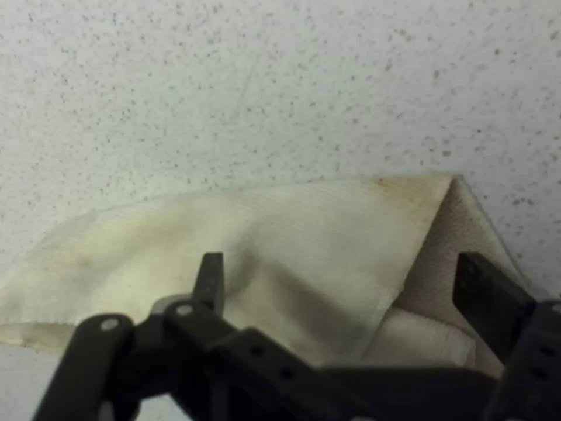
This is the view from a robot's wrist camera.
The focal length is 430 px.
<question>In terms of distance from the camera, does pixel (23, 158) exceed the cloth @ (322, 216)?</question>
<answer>yep</answer>
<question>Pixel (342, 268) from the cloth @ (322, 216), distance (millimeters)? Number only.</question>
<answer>24</answer>
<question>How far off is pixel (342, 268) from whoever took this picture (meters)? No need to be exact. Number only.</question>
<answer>0.19</answer>
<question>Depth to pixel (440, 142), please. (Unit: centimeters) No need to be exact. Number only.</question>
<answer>17</answer>
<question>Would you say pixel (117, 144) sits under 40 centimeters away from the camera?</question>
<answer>yep</answer>
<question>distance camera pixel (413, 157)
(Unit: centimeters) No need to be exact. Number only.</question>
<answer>17</answer>
